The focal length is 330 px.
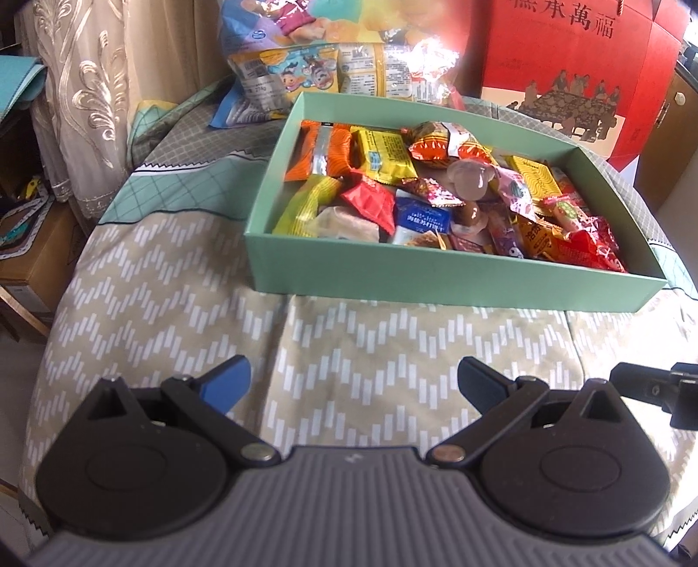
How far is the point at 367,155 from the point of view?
0.958ft

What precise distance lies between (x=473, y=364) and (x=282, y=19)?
0.412m

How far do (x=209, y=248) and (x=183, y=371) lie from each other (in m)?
0.103

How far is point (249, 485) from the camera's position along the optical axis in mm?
49

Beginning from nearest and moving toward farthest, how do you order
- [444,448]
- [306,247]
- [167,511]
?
[167,511], [444,448], [306,247]

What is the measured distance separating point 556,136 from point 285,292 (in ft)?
1.720

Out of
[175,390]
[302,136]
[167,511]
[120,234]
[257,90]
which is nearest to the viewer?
[167,511]

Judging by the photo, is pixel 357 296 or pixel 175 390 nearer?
pixel 175 390

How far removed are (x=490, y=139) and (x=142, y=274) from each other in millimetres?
402

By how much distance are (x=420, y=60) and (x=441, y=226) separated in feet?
0.878

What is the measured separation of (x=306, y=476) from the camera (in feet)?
0.175

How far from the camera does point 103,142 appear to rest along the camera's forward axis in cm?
35.9

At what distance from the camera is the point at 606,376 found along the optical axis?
20.3 centimetres

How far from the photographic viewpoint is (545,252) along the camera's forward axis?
244mm

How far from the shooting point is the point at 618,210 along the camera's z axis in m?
0.276

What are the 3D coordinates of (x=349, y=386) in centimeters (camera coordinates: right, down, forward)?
(-0.2, 6.4, 19.0)

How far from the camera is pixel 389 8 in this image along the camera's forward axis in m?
0.311

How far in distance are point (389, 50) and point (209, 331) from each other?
0.385m

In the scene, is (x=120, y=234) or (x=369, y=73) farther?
(x=369, y=73)

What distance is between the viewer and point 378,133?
0.327 m

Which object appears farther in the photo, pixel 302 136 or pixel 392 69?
pixel 392 69

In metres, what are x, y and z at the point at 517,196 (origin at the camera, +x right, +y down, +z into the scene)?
(0.150, -0.076, 0.260)

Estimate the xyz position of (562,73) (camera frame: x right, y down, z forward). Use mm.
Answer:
(363, -356, 384)
